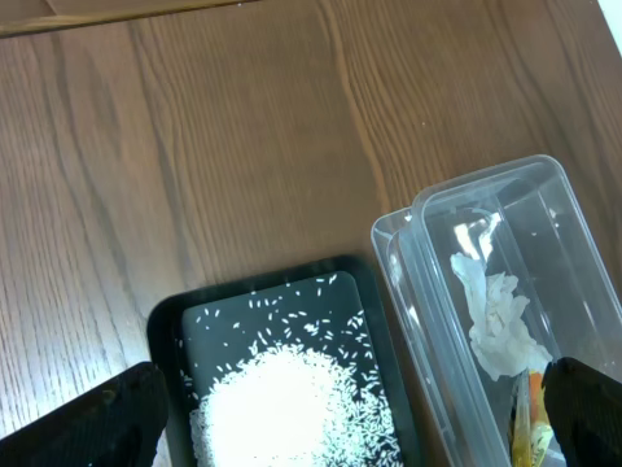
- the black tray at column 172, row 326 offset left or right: Left by 15.6 centimeters.
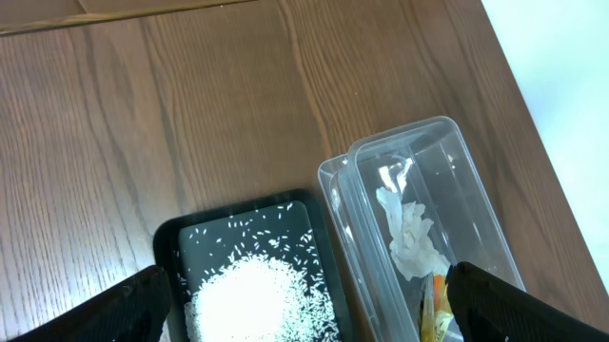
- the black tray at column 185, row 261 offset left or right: Left by 14.1 centimeters.
